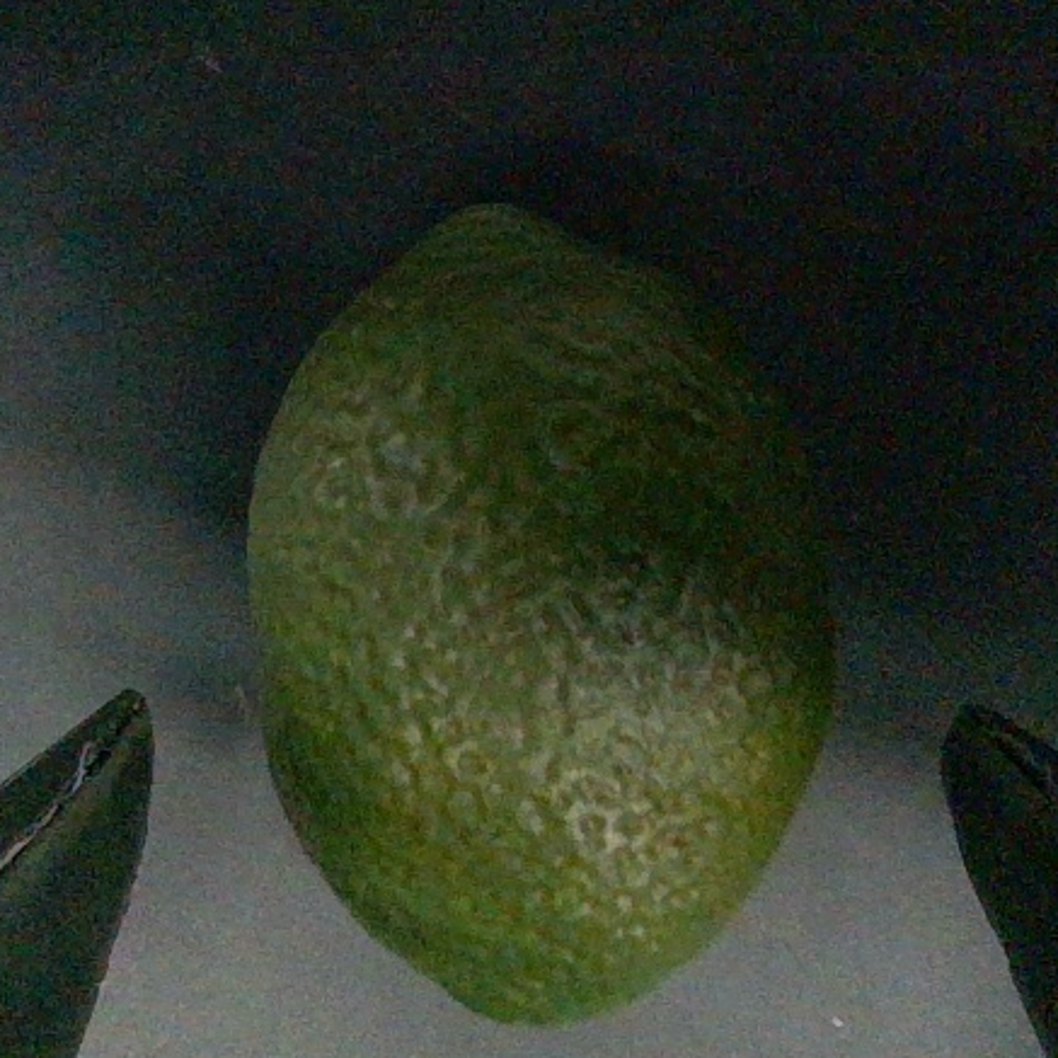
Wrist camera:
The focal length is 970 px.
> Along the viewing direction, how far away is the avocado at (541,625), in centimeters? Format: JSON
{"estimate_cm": 7.8}
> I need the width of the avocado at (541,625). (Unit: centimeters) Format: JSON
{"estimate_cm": 5.4}
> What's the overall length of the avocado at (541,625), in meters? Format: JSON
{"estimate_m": 0.081}
